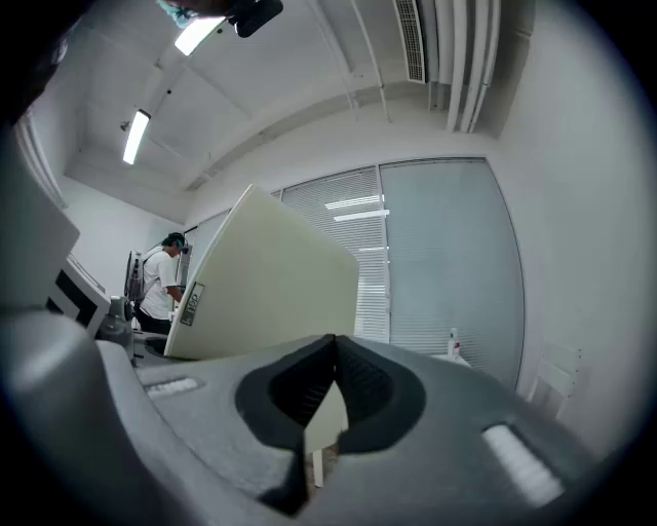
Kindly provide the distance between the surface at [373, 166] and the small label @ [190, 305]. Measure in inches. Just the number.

65.6

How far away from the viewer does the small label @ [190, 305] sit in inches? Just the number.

4.1

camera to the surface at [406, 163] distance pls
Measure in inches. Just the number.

49.2

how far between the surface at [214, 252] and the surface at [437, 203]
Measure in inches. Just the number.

56.6

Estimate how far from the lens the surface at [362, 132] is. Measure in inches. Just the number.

59.7

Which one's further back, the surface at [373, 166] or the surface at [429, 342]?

surface at [373, 166]

